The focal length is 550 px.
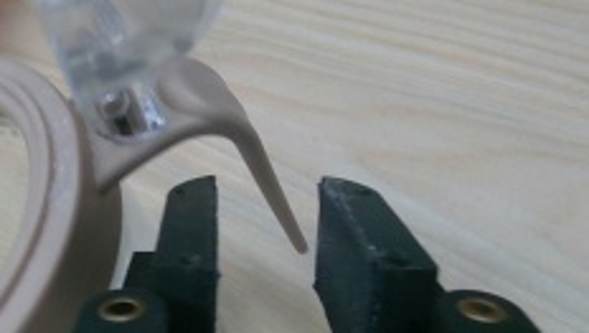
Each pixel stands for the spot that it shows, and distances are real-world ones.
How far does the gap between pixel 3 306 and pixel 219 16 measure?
18.9cm

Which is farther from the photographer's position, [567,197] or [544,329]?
[567,197]

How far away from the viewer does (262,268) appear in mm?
170

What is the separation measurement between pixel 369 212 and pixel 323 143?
103 millimetres

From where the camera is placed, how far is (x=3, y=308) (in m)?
0.071

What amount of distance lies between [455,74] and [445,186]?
0.046m

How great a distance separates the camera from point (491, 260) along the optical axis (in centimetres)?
16.2

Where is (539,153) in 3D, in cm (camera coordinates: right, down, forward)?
(7.3, -0.4, 17.9)

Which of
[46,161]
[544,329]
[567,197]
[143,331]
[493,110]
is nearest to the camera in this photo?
[143,331]

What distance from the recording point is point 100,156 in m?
0.073

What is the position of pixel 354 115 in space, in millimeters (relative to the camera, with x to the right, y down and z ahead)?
(20, -18, 198)

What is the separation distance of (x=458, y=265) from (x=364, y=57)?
88 mm

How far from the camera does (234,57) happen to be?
22.5cm

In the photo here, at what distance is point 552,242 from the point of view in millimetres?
162

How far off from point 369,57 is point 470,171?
0.060 meters

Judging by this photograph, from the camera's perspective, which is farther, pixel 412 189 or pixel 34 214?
pixel 412 189

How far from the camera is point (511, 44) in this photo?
8.09 inches

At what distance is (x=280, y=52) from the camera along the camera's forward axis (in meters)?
0.221

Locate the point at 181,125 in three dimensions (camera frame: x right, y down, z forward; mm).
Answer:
(-15, -5, 74)

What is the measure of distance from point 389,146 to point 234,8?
0.326ft

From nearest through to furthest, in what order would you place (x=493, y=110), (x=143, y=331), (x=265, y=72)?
(x=143, y=331) < (x=493, y=110) < (x=265, y=72)

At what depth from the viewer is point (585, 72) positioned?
0.193 metres

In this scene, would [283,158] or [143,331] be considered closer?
[143,331]
